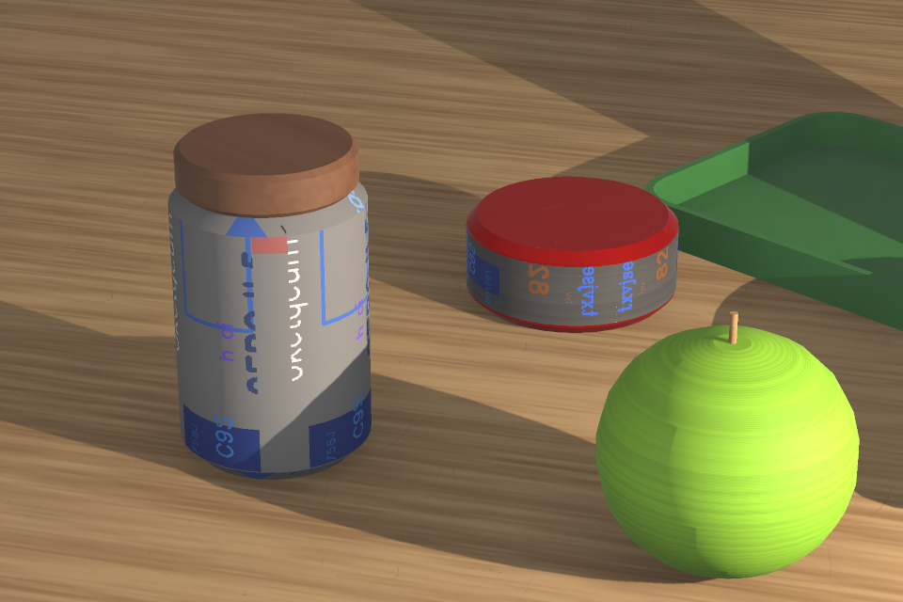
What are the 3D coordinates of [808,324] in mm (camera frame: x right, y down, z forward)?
(141, 9, 937)

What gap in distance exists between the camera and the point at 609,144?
1115 mm

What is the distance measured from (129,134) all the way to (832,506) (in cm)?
49.5

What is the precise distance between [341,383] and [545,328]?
0.454 ft

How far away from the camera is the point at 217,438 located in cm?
81.6

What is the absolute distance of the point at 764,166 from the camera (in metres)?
1.08

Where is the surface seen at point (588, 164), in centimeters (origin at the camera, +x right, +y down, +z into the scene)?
(6.3, -6.3, 109.2)

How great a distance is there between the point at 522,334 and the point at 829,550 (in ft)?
0.62

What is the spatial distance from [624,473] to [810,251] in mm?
246

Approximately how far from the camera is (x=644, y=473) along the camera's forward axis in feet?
2.40

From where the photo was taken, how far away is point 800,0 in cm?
131.4

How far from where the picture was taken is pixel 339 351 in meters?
0.81

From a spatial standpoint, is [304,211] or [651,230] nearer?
[304,211]

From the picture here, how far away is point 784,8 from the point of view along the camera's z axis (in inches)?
51.20

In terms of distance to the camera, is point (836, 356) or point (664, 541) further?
point (836, 356)

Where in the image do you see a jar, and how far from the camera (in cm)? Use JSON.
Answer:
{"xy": [271, 294], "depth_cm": 78.7}

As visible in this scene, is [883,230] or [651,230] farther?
[883,230]

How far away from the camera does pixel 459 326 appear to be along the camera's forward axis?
0.94 m
